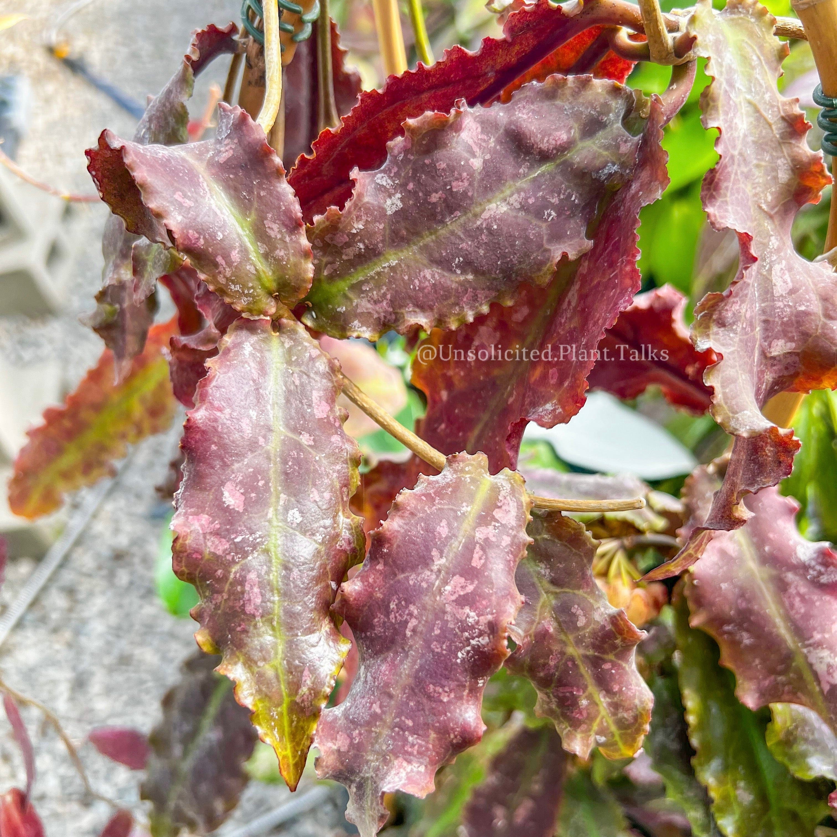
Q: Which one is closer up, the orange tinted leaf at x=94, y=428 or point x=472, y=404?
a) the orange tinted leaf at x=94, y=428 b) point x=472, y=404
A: b
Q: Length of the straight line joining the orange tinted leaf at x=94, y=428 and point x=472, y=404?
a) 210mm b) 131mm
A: b
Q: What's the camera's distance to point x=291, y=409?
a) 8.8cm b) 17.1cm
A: b
